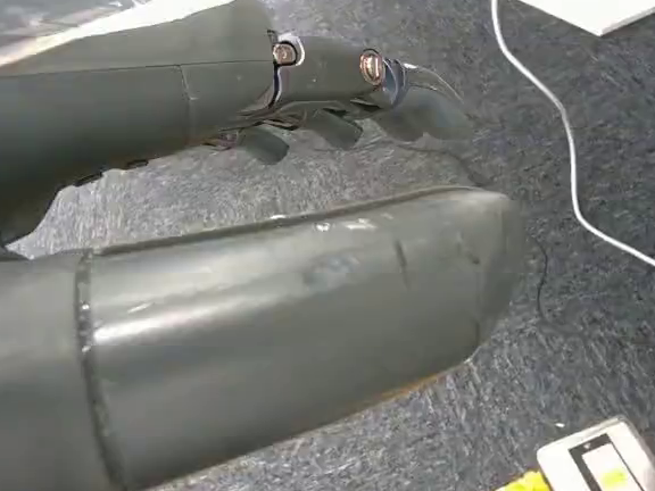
how far away is the spot at (x=581, y=8) from the camera in this shot
=> 953 mm from the camera.
Can you tell me which is farther away, the spot at (x=603, y=344) or the spot at (x=587, y=196)?
=> That would be the spot at (x=587, y=196).
What's the depth to the spot at (x=409, y=42)?
=> That's 1066 mm.
Which object has the greater depth, the spot at (x=440, y=475) or the spot at (x=118, y=184)?
=> The spot at (x=118, y=184).
What's the z-distance of the spot at (x=564, y=200) from the camera?
=> Roughly 744 mm.
